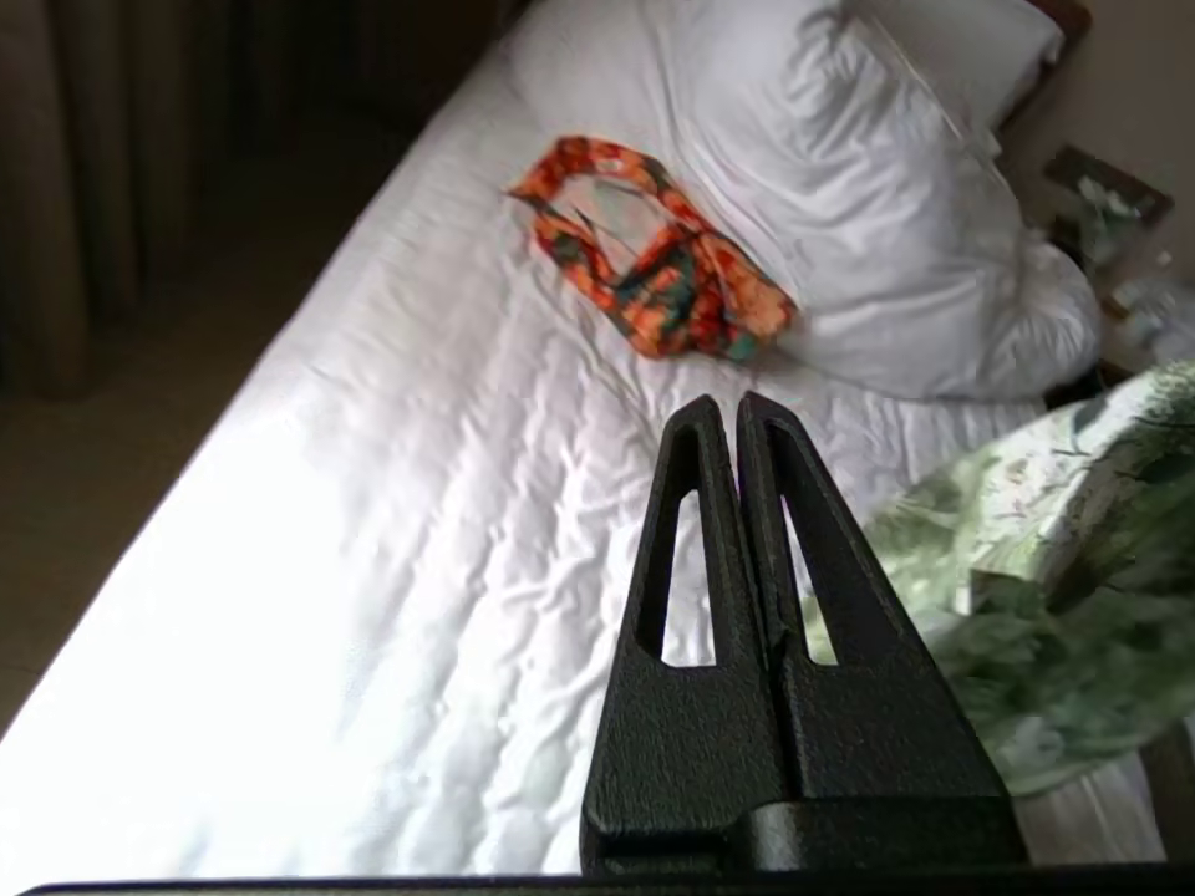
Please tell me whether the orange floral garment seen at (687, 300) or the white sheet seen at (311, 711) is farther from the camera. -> orange floral garment
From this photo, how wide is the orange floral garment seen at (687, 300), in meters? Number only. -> 0.20
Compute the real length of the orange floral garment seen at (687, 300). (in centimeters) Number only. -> 45
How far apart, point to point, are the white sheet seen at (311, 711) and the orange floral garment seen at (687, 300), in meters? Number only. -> 0.70
